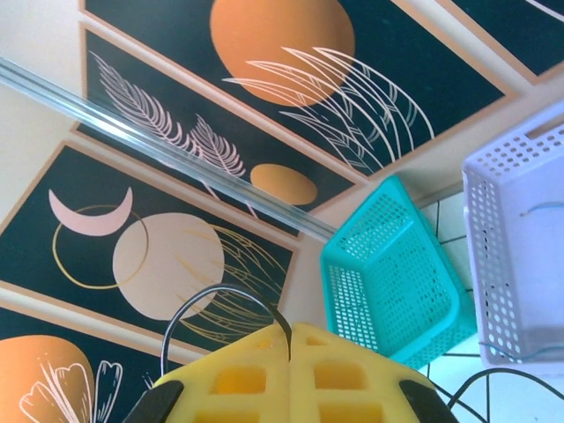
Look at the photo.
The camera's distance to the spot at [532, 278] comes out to four hundred sixty-eight millimetres.
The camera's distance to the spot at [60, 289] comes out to six hundred eighty-seven millimetres.
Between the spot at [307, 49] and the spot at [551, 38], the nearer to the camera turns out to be the spot at [551, 38].
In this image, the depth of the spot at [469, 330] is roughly four hundred ninety-two millimetres.
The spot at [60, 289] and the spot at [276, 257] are four hundred ninety-four millimetres apart.
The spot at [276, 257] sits nine hundred thirty-three millimetres from the camera.
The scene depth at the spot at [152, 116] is seven hundred seventy-nine millimetres.
